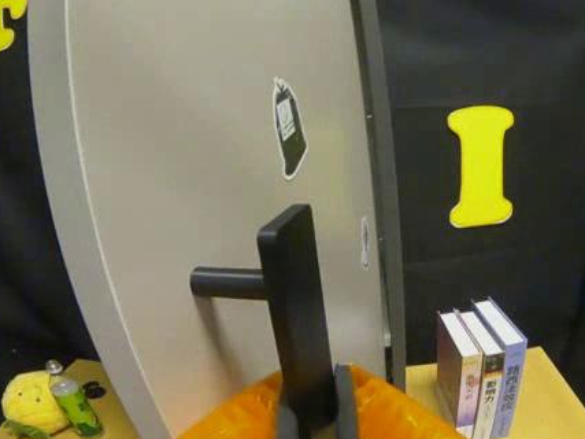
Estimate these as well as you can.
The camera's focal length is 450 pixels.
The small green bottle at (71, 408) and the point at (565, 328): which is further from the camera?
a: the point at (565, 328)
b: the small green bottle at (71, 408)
a
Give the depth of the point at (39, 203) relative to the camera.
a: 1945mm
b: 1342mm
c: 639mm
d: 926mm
d
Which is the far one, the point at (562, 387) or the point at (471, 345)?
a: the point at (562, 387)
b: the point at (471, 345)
a
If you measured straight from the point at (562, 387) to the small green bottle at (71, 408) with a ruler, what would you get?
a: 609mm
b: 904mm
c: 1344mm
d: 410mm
b
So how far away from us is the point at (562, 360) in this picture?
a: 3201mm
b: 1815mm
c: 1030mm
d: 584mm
c
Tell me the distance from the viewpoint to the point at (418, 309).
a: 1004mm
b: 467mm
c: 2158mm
a
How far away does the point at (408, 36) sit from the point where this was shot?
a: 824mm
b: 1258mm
a
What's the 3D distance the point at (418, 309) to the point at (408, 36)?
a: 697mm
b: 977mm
a
